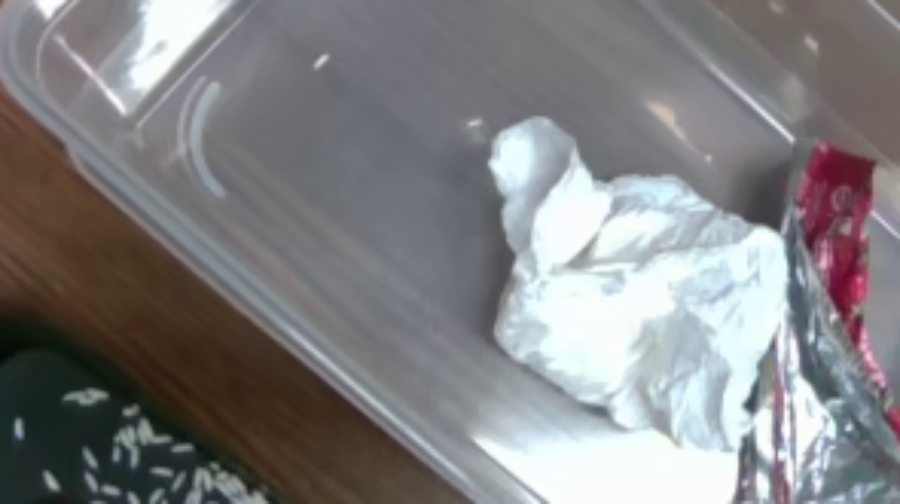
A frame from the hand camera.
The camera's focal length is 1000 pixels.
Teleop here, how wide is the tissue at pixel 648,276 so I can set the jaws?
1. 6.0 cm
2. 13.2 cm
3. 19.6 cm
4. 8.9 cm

4. 8.9 cm

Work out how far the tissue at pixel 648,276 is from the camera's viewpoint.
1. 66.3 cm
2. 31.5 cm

2. 31.5 cm

